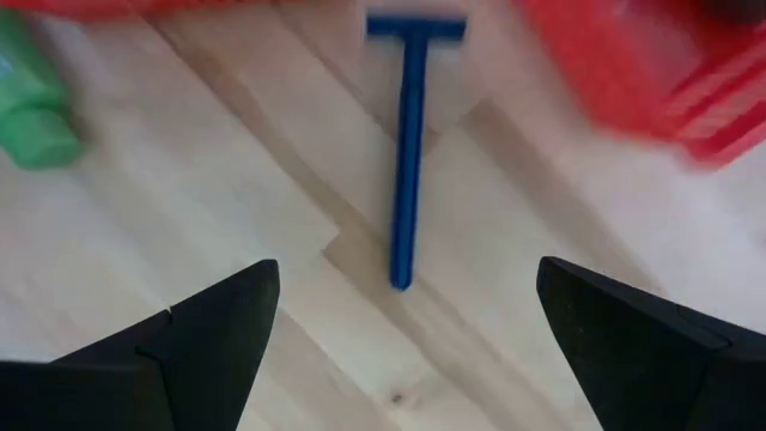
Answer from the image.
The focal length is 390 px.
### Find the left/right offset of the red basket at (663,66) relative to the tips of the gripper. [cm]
11.0 centimetres to the right

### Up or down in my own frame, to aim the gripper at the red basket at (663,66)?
up

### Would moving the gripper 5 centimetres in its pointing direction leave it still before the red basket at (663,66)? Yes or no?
yes

